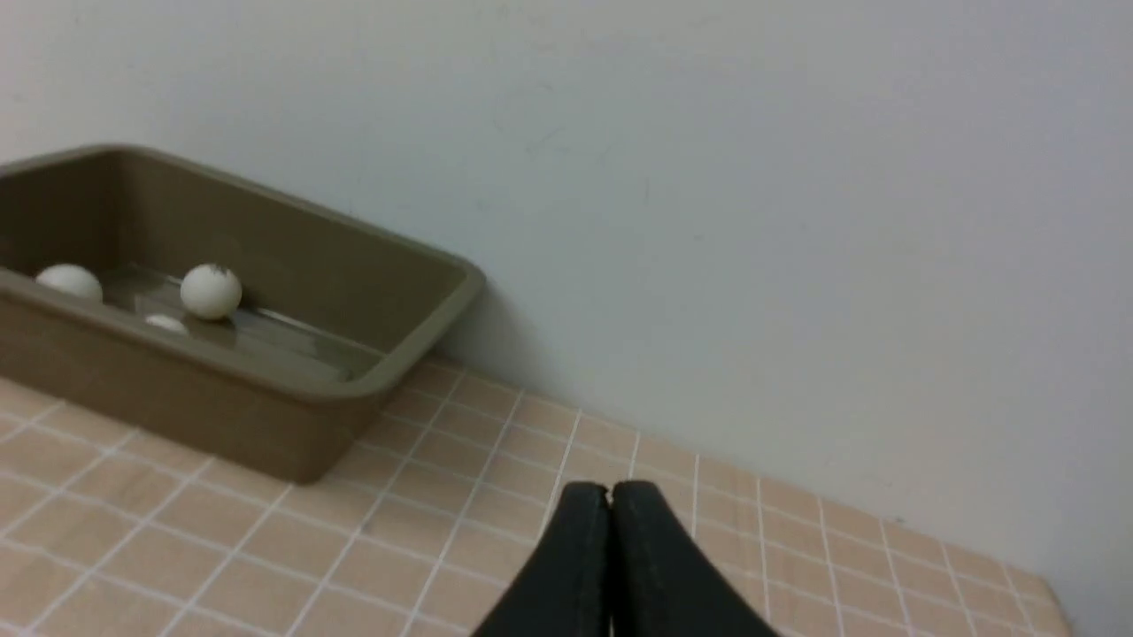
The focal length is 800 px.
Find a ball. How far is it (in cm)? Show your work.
Position in the image: (210, 288)
Edge pixels: (202, 317), (219, 265)
Apparent size = √((219 - 202)² + (317 - 265)²) = 55 px
True size ≈ 4.0 cm
Distance = focal length · true size / apparent size = 800 · 4.0 / 55 = 58.2 cm
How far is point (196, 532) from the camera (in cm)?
41.7
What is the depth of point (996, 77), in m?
0.49
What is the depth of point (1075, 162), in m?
0.50
